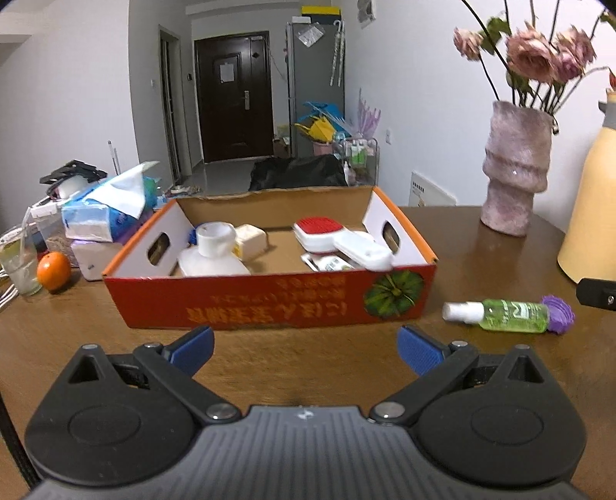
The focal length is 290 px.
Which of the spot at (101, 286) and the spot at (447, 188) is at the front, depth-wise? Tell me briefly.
The spot at (101, 286), it seems.

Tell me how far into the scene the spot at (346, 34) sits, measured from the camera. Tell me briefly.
Roughly 82.9 inches from the viewpoint.

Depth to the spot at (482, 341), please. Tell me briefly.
9.5 inches.

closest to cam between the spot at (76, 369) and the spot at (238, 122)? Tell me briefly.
Closer: the spot at (76, 369)

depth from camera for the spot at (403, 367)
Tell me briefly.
Depth: 8.9 inches.

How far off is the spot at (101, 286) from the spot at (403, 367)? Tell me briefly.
Straight line: 15.5 inches.

